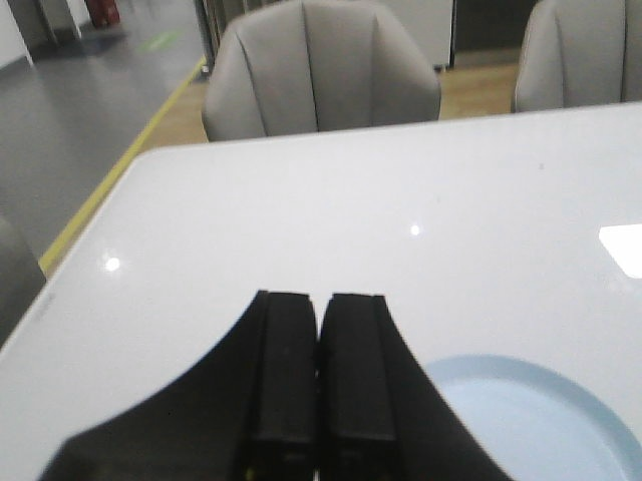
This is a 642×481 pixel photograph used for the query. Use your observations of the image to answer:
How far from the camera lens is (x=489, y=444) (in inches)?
14.29

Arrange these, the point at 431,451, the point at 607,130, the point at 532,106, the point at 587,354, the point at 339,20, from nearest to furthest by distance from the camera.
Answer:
the point at 431,451
the point at 587,354
the point at 607,130
the point at 532,106
the point at 339,20

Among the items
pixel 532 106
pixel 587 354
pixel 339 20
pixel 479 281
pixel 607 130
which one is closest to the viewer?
pixel 587 354

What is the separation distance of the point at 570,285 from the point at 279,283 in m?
0.29

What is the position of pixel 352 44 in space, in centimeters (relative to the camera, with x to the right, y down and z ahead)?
(6.5, -36.7, 104.3)

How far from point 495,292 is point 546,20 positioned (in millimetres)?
675

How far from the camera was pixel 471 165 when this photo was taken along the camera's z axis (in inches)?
27.31

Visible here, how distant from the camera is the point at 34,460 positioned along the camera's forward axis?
1.280 ft

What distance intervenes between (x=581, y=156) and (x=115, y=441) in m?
0.74

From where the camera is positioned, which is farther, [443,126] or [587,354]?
[443,126]

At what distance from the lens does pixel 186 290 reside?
0.54 meters

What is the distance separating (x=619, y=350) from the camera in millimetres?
417

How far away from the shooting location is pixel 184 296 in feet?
1.75

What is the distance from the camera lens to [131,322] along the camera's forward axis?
0.51 meters

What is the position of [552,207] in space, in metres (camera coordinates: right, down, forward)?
(0.275, -0.012, 0.590)

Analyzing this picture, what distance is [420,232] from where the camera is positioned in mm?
578

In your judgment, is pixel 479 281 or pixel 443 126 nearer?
pixel 479 281

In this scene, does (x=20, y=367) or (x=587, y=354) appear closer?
(x=587, y=354)

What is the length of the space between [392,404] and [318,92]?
3.474 feet

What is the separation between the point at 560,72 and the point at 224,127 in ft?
2.14

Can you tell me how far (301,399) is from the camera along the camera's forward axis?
0.08 m

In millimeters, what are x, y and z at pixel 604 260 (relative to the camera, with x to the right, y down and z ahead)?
(289, 43, 508)
